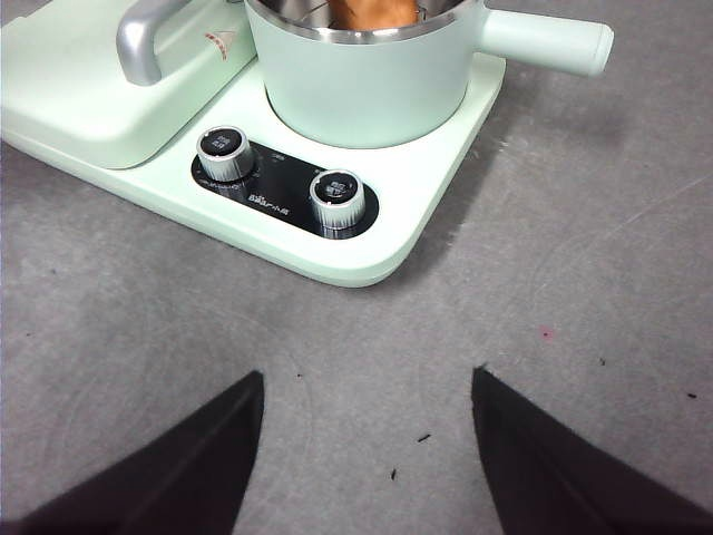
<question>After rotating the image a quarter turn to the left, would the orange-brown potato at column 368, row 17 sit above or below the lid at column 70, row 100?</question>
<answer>Above.</answer>
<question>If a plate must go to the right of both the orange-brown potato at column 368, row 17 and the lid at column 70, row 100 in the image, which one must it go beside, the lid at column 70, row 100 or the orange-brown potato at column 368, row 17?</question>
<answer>The orange-brown potato.</answer>
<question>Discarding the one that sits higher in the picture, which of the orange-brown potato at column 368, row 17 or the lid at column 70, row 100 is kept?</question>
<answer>The lid.</answer>
